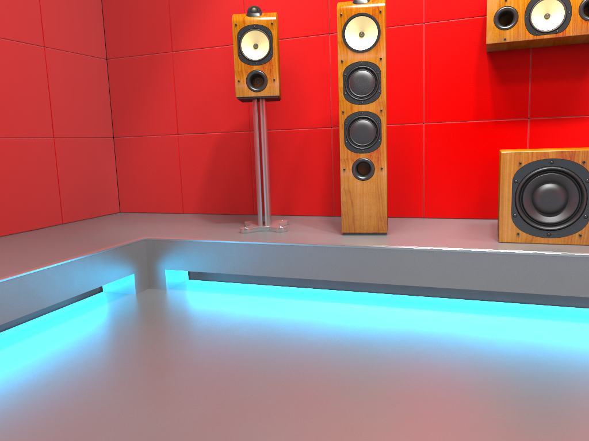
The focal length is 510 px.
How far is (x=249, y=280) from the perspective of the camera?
2.49 metres

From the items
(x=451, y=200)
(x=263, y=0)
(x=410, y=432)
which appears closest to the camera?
(x=410, y=432)

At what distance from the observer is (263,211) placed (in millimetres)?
2600

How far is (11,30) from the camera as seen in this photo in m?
2.64

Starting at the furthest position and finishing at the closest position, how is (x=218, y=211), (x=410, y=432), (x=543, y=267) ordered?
1. (x=218, y=211)
2. (x=543, y=267)
3. (x=410, y=432)

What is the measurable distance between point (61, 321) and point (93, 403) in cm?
78

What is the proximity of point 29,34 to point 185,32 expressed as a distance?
84 centimetres

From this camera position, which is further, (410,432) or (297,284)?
(297,284)

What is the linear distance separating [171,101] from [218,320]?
5.60ft

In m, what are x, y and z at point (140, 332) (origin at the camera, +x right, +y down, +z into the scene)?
(-0.57, 0.41, 1.88)

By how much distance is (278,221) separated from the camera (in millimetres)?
2653

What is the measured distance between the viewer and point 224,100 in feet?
9.98

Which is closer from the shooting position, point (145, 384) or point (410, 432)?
point (410, 432)

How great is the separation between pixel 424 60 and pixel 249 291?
57.6 inches

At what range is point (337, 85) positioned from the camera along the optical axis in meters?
2.79

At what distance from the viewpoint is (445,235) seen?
2233 millimetres

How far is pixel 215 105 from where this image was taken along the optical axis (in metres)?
3.07

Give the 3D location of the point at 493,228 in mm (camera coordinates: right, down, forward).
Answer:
(916, 38, 2345)

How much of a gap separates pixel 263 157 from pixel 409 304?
969 mm

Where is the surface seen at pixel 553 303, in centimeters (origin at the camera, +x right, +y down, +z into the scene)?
(102, 33, 202)

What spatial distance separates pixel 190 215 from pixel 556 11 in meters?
2.22

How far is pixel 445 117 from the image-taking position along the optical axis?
2.61m

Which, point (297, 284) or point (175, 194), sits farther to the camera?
point (175, 194)
